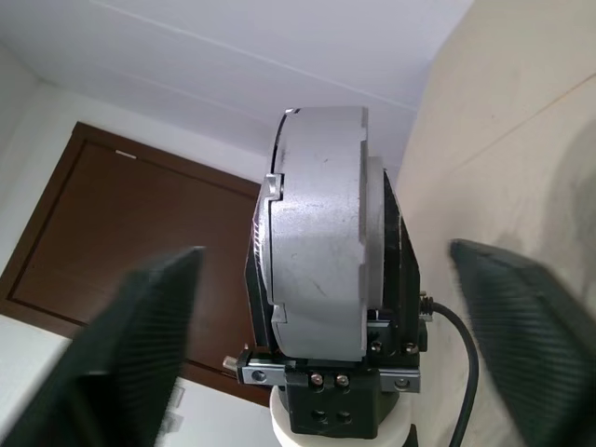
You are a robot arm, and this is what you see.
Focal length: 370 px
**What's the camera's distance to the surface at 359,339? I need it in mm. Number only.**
109

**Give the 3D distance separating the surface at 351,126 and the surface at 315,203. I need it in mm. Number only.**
28

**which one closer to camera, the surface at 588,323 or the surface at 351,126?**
surface at 588,323

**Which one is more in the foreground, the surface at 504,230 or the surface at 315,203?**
surface at 315,203

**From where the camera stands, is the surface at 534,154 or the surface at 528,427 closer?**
surface at 528,427

